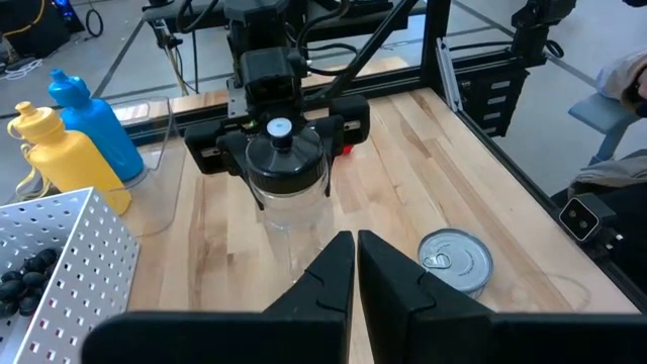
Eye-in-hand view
**Question:** Which is the closer of the two, the spot at pixel 65,21 or the spot at pixel 546,106?
(A) the spot at pixel 65,21
(B) the spot at pixel 546,106
**Answer:** (B)

**Question:** which is nearer, the spot at pixel 135,160 or the spot at pixel 417,281
(A) the spot at pixel 417,281
(B) the spot at pixel 135,160
**Answer:** (A)

**Question:** At what distance from the camera does the spot at pixel 567,124 appear?
(A) 1.83 meters
(B) 1.15 meters
(C) 0.72 meters
**Answer:** (A)

**Question:** What's the distance from my viewpoint to the spot at pixel 128,38?
(A) 6.96 meters
(B) 3.69 meters
(C) 1.95 meters
(D) 1.03 meters
**Answer:** (B)

**Question:** Along the viewing direction, how far away is the spot at pixel 337,32?
(A) 0.18 meters
(B) 0.54 meters
(C) 0.92 meters
(D) 0.32 meters
**Answer:** (C)

